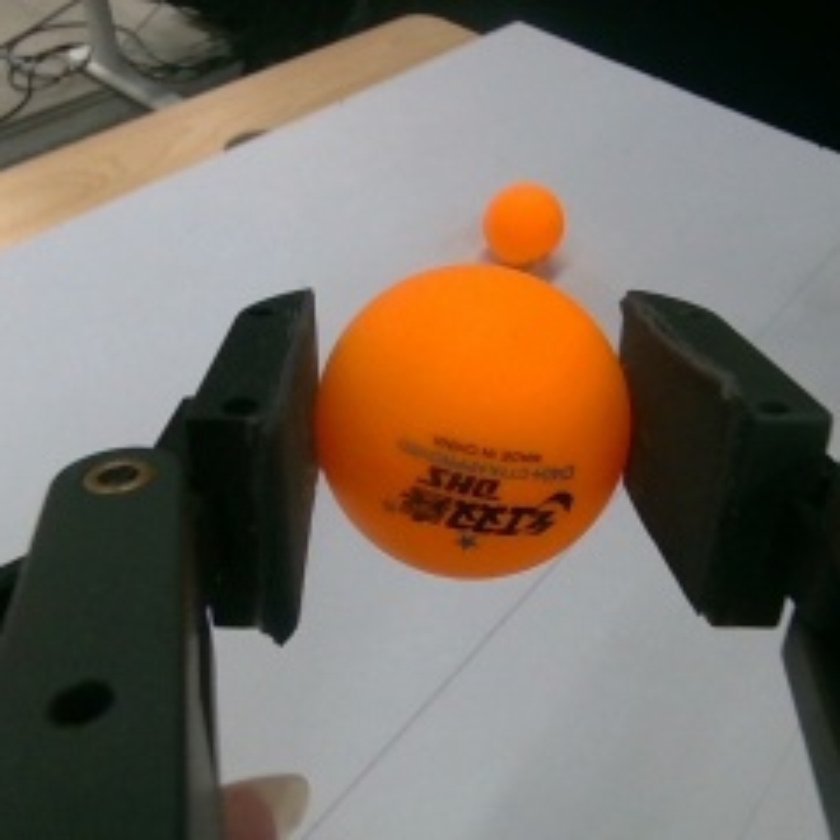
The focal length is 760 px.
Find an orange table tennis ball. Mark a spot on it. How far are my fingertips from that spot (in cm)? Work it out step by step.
Where the fingertips would meet: pixel (453, 387), depth ~ 10.8 cm
Orange table tennis ball: pixel (526, 211), depth ~ 36.2 cm
Forward = object depth - fingertip depth = 36.2 - 10.8 = 25.4 cm
Right of the fingertips ~ 4.6 cm
Down from the fingertips ~ -9.5 cm
Distance = sqrt(forward**2 + right**2 + down**2) = sqrt(25.4**2 + 4.6**2 + (-9.5)**2) = 27.5 cm
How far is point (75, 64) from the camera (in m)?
1.956
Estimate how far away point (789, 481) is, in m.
0.078
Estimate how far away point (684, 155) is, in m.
0.479
